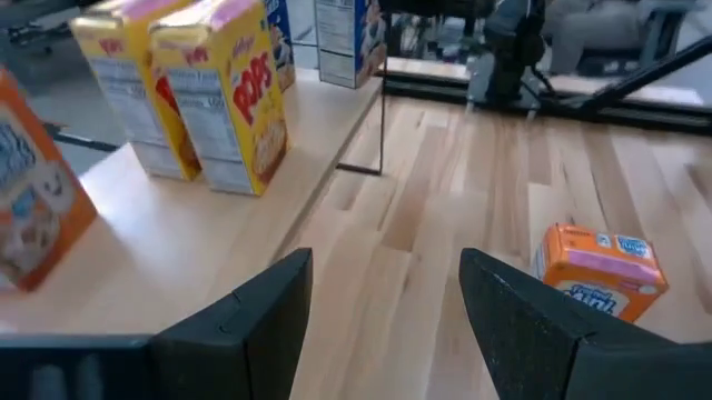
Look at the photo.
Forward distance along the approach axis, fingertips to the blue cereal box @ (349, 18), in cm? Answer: 24.3
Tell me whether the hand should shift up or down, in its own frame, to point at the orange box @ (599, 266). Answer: down
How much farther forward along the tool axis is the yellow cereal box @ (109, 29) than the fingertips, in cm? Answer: 13.8
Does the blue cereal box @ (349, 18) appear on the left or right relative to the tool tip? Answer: left
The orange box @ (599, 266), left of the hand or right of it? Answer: right
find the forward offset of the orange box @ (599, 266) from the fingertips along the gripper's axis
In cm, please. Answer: 13.0
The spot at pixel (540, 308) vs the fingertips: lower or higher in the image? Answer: Lower
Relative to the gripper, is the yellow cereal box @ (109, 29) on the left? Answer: Yes
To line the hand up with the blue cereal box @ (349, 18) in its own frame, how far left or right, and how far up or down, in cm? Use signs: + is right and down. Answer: (-1.8, -9.9)
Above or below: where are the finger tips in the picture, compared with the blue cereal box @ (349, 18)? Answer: Below
